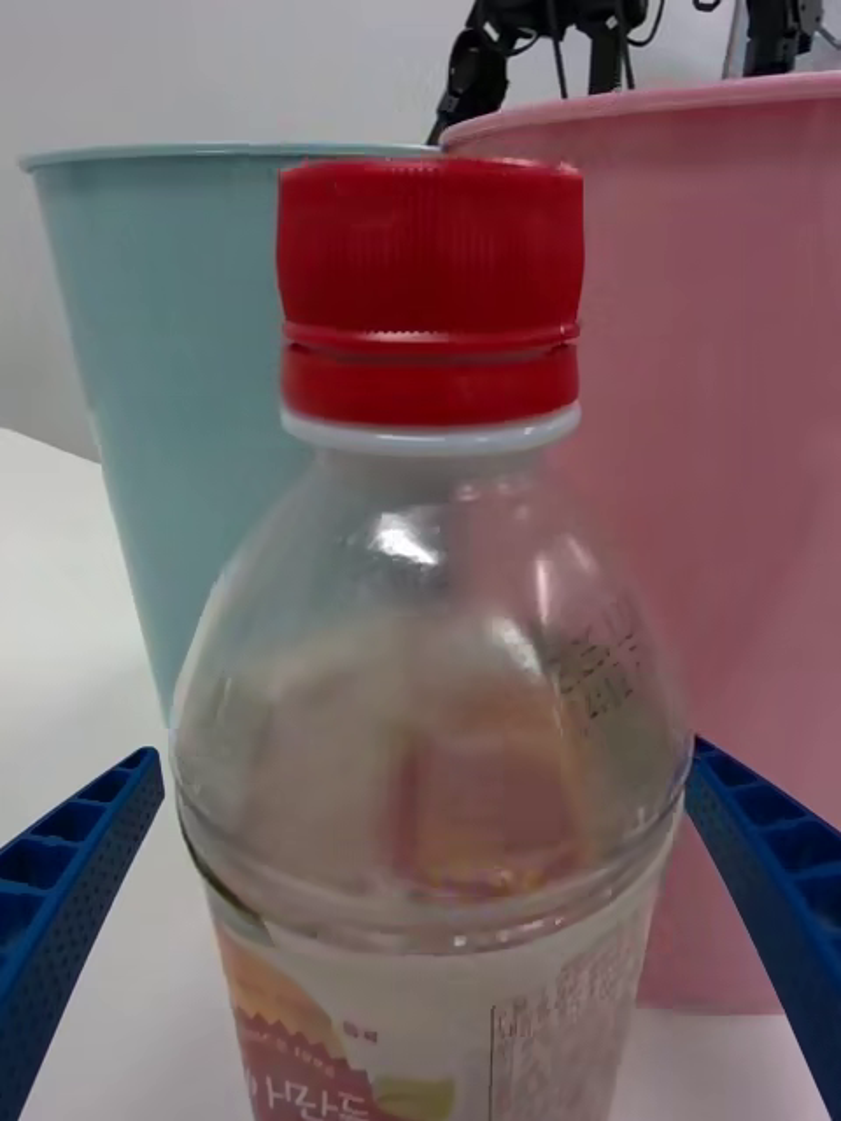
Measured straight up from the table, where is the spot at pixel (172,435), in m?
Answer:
0.142 m.
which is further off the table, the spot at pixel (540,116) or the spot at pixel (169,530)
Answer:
The spot at pixel (540,116).
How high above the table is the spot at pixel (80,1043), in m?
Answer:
0.000 m.
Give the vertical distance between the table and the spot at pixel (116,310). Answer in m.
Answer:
0.178 m.
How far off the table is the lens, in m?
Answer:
0.201 m.
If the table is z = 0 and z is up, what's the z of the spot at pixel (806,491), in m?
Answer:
0.158 m.
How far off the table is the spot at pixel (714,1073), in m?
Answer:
0.000 m.
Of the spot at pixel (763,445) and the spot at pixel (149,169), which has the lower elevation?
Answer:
The spot at pixel (763,445).
